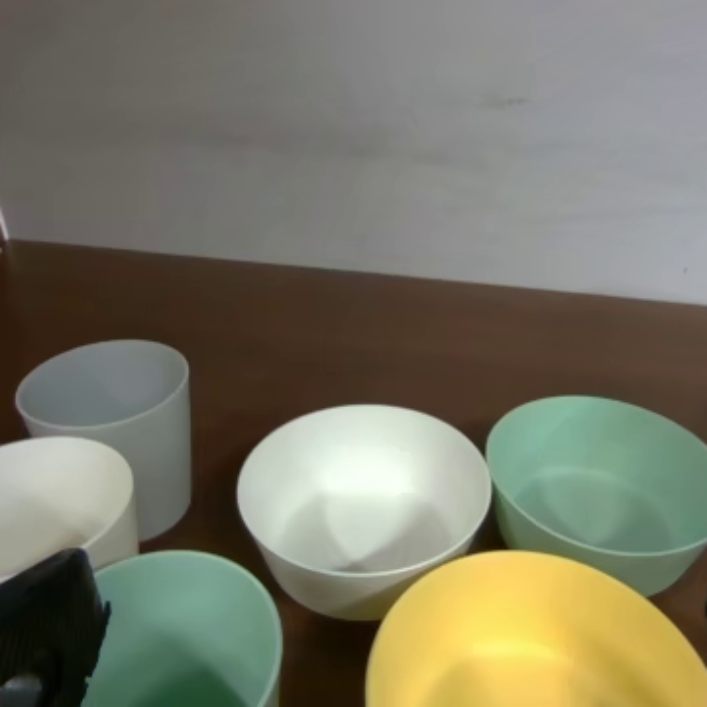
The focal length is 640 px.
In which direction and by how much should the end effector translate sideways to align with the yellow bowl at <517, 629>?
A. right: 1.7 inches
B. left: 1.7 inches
A. right: 1.7 inches
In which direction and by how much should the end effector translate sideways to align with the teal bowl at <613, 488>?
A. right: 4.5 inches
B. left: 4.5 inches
A. right: 4.5 inches
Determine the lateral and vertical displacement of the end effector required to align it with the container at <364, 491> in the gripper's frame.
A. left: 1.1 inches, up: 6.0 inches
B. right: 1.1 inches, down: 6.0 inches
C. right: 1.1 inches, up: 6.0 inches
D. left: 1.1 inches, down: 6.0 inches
D. left: 1.1 inches, down: 6.0 inches
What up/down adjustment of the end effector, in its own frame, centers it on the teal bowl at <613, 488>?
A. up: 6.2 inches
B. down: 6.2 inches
B. down: 6.2 inches
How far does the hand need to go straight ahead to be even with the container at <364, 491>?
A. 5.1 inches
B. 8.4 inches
B. 8.4 inches
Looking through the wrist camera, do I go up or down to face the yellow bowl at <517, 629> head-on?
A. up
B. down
B. down
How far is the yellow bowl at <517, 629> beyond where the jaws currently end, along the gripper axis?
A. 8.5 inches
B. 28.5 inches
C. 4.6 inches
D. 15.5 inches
C. 4.6 inches
